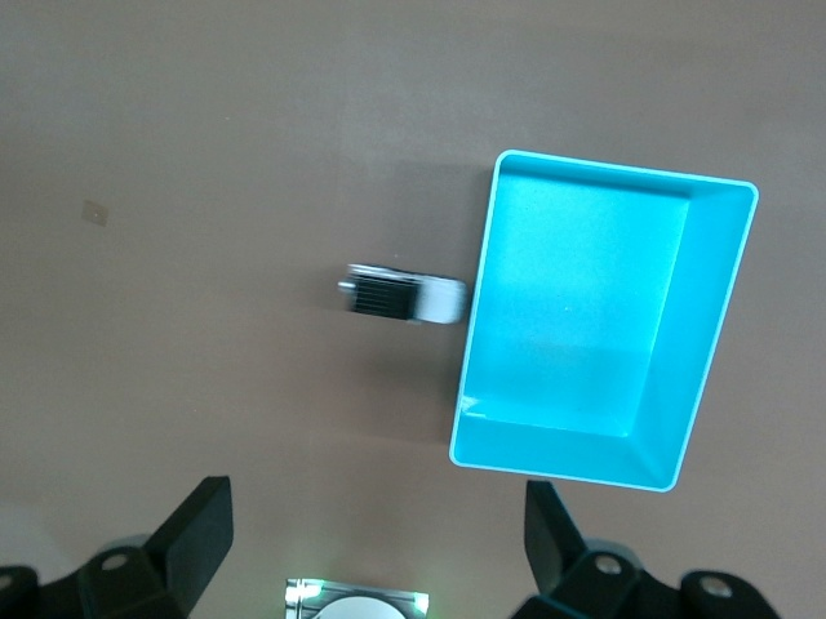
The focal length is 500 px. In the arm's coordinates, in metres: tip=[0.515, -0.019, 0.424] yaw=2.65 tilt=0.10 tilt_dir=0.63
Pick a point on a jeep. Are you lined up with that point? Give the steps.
Jeep: at (402, 297)
Going straight down, the gripper lands at: (418, 294)
Offset right in the image ≈ -0.017 m
Offset up in the image ≈ -0.004 m
Image right, in the arm's axes = (cos(yaw), sin(yaw)) = (cos(2.65), sin(2.65)) = (-0.882, 0.472)
Image up, in the arm's axes = (-sin(yaw), cos(yaw)) = (-0.472, -0.882)
Move = offset right × image right + offset up × image up = -0.017 × (-0.882, 0.472) + (-0.004) × (-0.472, -0.882) = (0.017, -0.004) m
New position = tip + move = (0.515, -0.019) + (0.017, -0.004) = (0.532, -0.023) m
Length of the move = √(0.017² + (-0.004)²) = 0.017 m
Lined up (within 0.02 m)? 0.017 < 0.02, so yes
